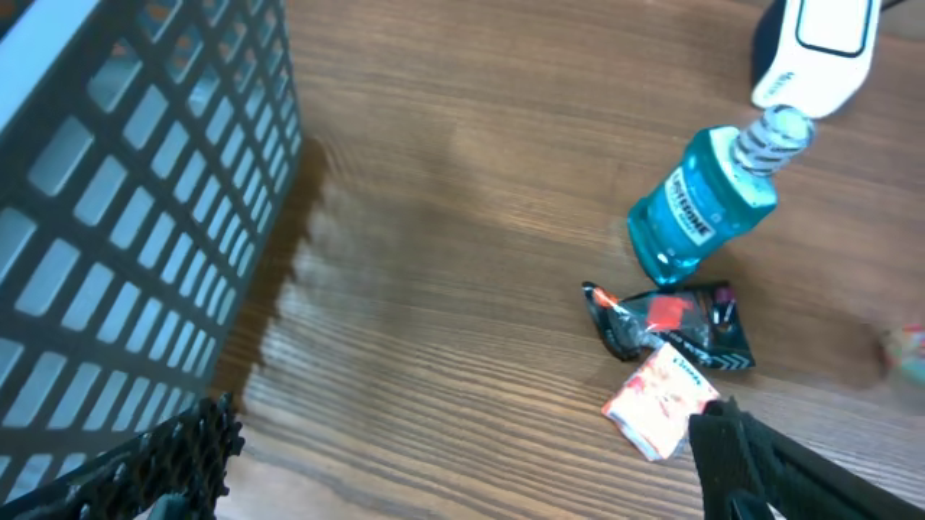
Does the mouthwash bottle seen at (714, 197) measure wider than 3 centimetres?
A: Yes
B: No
A
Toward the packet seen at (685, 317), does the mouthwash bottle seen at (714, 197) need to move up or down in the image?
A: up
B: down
B
